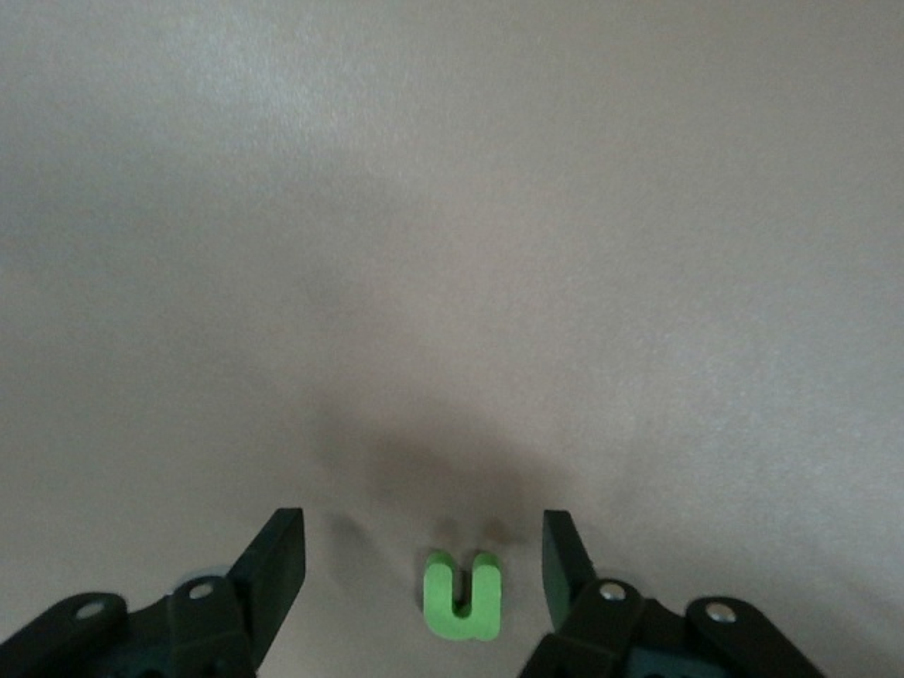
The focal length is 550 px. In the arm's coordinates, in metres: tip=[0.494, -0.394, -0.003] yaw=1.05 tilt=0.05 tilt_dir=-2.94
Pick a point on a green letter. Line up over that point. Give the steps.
Green letter: pixel (486, 599)
Where the gripper would land: (422, 550)
Error right in the picture ~ 0.019 m
Error up in the picture ~ -0.011 m
Picture right, in the arm's axes = (cos(yaw), sin(yaw)) = (cos(1.05), sin(1.05)) = (0.498, 0.867)
Picture up, in the arm's axes = (-sin(yaw), cos(yaw)) = (-0.867, 0.498)
Move = error right * picture right + error up * picture up = 0.019 * (0.498, 0.867) + (-0.011) * (-0.867, 0.498) = (0.019, 0.011) m
New position = tip + move = (0.494, -0.394) + (0.019, 0.011) = (0.513, -0.383) m
Distance to move = sqrt(0.019**2 + 0.011**2) = 0.022 m
Lined up before the move (within 0.02 m)? 0.022 >= 0.02, so no
